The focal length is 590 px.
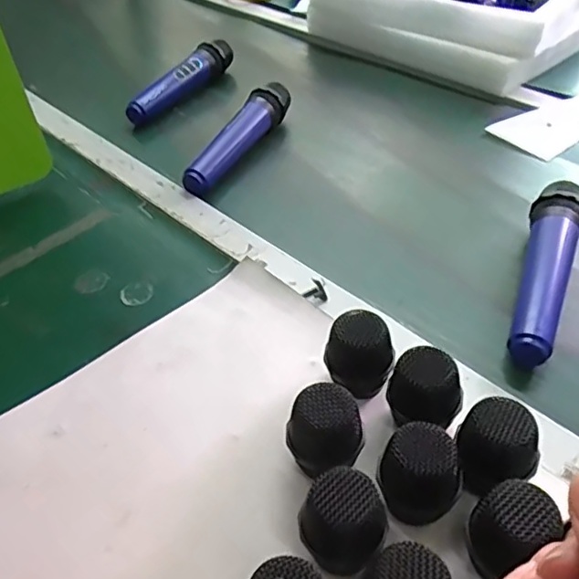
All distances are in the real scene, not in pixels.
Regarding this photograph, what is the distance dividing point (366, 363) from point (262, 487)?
10.7 cm

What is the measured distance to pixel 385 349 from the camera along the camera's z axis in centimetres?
40.5

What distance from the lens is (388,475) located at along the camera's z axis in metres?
0.35

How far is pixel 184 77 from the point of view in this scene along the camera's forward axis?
0.79 metres

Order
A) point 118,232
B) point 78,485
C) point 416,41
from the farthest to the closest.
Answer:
1. point 416,41
2. point 118,232
3. point 78,485

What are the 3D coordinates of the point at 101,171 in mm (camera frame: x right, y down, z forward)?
(-215, -135, 676)

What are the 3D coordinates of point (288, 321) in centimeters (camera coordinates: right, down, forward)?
(-0.1, 2.7, 48.8)

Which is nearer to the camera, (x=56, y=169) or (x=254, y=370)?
(x=254, y=370)

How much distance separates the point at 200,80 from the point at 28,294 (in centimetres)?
42.0

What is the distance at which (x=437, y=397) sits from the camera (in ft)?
1.22

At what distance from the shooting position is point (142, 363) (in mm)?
461

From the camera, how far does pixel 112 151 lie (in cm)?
67.7

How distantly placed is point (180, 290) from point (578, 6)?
67.9 centimetres

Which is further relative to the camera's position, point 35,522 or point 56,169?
point 56,169

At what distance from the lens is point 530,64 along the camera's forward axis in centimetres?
75.2

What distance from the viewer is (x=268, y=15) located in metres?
1.03

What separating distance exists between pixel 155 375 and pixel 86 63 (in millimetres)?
696

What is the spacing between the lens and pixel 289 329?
1.577 feet

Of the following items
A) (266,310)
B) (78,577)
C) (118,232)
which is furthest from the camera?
(118,232)

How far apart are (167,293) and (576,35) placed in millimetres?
684

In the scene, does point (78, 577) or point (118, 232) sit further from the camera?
point (118, 232)

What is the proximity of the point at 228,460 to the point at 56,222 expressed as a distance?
0.33 meters

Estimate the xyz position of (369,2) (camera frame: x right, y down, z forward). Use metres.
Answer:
(0.117, -0.419, 0.862)
